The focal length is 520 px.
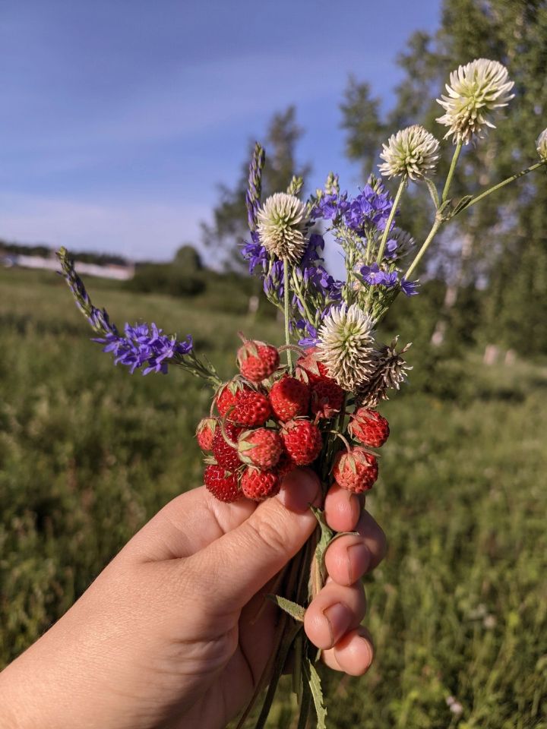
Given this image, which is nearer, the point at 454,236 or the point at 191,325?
the point at 454,236

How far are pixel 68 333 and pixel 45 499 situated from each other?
631 cm

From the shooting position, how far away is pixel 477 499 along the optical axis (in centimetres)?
493

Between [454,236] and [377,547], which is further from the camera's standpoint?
[454,236]

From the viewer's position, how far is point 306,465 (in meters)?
1.39

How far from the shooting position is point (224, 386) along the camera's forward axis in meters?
1.30

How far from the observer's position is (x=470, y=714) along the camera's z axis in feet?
7.93

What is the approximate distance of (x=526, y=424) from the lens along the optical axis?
8.07 meters

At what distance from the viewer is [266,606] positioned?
6.08ft

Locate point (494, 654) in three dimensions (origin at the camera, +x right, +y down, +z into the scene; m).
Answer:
(1.20, 1.58, 2.84)

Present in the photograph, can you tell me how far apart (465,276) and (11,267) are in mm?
30474

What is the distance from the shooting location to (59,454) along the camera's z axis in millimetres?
4410

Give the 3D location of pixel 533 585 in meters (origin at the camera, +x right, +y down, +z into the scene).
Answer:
(1.74, 1.48, 3.49)

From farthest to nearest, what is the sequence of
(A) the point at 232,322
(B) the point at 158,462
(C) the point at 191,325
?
(A) the point at 232,322 → (C) the point at 191,325 → (B) the point at 158,462

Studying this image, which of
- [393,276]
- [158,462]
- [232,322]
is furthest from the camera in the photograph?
[232,322]

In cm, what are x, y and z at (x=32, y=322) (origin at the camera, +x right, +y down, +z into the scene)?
(-465, -81, 1004)

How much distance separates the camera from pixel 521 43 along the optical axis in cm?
212

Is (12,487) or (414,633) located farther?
(12,487)

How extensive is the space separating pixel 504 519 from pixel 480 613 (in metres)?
1.56

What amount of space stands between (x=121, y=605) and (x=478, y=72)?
1524 mm

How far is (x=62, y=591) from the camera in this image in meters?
2.80

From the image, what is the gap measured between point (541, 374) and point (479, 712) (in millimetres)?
17970

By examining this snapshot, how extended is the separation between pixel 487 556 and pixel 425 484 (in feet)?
3.16
